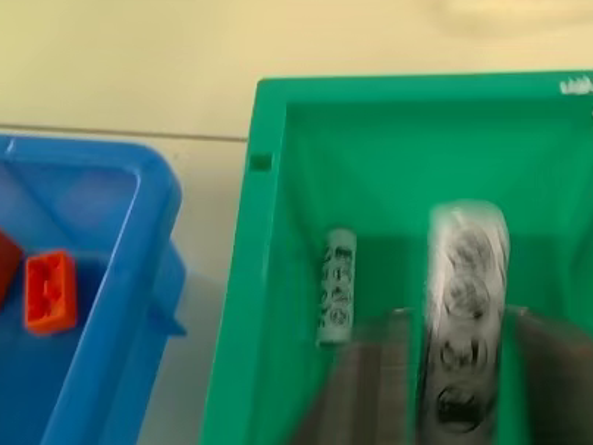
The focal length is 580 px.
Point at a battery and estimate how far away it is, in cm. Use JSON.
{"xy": [470, 241], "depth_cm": 10.2}
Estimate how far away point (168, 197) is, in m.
0.187
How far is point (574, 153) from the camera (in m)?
0.190
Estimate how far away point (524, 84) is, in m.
0.177
